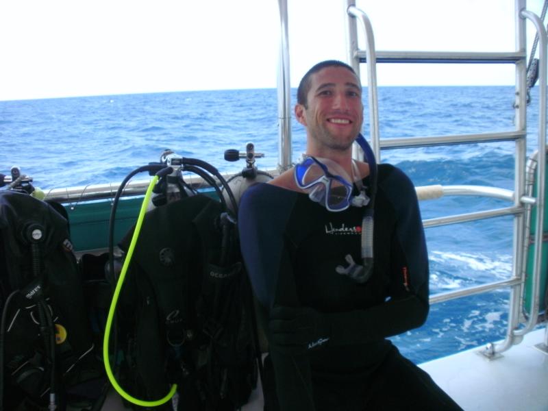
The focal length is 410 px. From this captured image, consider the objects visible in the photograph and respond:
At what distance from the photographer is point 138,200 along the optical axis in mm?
1593

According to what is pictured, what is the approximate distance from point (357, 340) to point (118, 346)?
2.65ft

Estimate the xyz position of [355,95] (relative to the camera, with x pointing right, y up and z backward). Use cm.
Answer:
(24, 32, -120)

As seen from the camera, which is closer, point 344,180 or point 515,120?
point 344,180

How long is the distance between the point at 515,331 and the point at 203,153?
16.1 ft

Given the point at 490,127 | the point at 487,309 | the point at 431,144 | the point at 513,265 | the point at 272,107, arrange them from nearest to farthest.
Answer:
1. the point at 431,144
2. the point at 513,265
3. the point at 487,309
4. the point at 490,127
5. the point at 272,107

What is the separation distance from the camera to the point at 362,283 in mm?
1150

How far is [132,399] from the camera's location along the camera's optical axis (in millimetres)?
1203

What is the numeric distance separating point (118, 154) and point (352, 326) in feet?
15.3

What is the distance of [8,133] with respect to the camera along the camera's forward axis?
24.3 ft

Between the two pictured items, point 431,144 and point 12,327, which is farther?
point 431,144

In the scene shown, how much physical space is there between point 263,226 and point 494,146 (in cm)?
959

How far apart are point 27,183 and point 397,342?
136 inches

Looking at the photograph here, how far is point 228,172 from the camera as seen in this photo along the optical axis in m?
1.79

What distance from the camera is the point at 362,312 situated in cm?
108

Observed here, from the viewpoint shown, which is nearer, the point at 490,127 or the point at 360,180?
the point at 360,180

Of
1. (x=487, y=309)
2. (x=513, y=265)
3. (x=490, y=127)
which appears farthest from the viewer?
(x=490, y=127)

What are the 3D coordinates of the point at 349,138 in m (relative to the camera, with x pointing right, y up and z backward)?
(0.22, 0.19, -1.18)

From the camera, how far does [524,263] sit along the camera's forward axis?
1657 millimetres

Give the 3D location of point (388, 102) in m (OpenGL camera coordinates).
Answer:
(5.26, 4.76, -18.83)

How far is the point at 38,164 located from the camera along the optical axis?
4375 millimetres

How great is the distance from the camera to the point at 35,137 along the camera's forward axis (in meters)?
7.34

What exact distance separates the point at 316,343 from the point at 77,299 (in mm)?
775
